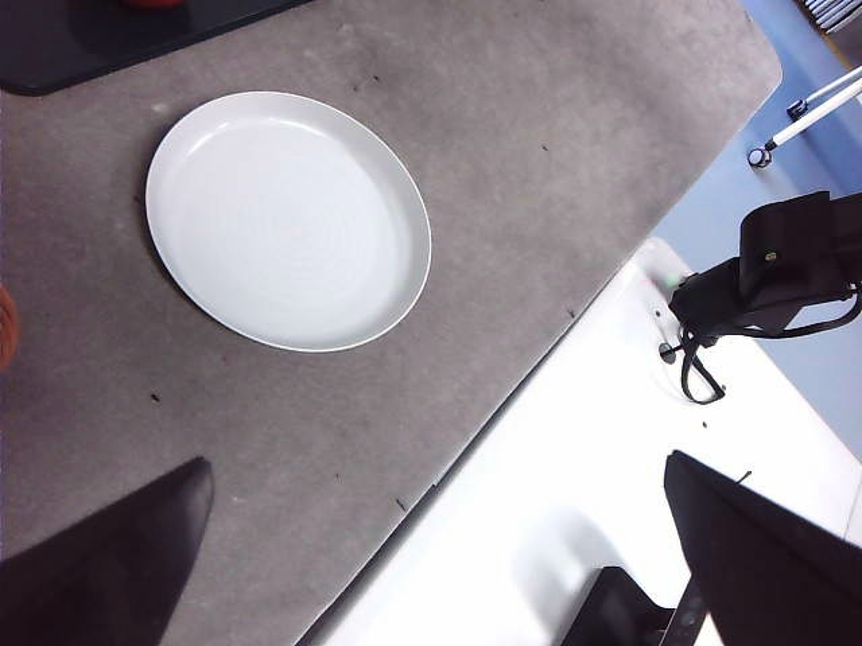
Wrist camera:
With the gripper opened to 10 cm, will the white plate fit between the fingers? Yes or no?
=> No.
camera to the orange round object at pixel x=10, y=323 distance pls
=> The depth is 27.0 cm.
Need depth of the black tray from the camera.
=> Its depth is about 37.0 cm.
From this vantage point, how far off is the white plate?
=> 41.2 cm, roughly.
